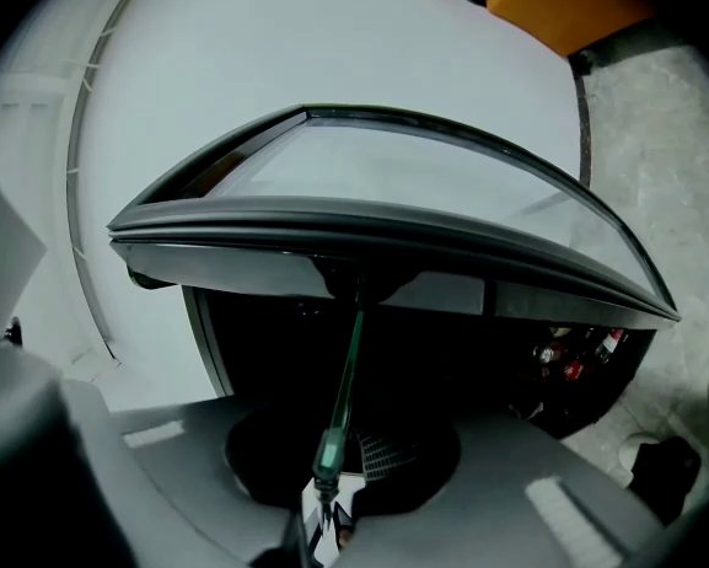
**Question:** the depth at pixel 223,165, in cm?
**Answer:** About 12cm

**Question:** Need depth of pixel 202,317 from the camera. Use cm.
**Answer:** About 14cm

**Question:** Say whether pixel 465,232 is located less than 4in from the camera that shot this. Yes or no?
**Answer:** Yes

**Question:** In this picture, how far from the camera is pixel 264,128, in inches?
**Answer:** About 7in

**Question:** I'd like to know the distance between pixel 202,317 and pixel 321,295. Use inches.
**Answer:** About 5in

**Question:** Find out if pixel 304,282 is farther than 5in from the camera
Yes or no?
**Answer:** No

